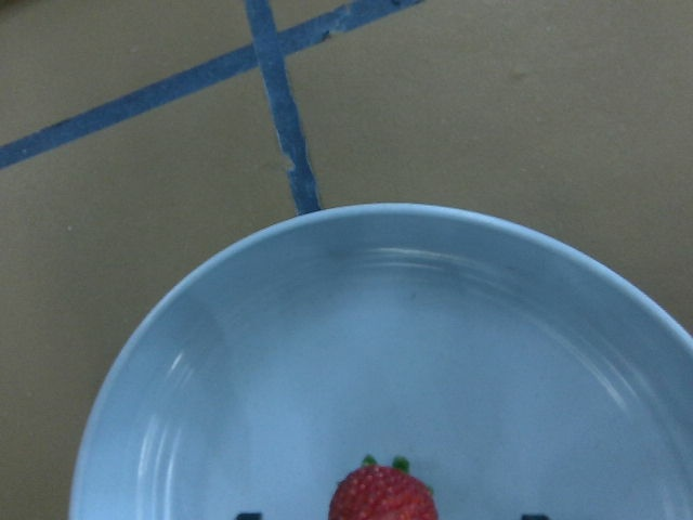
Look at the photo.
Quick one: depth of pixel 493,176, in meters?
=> Roughly 0.16 meters.
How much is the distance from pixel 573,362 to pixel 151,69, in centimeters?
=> Looks like 19 centimeters.
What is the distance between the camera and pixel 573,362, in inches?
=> It's roughly 6 inches from the lens.
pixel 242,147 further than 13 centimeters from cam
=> yes
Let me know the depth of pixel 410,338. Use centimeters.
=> About 16 centimeters.
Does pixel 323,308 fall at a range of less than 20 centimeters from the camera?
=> yes
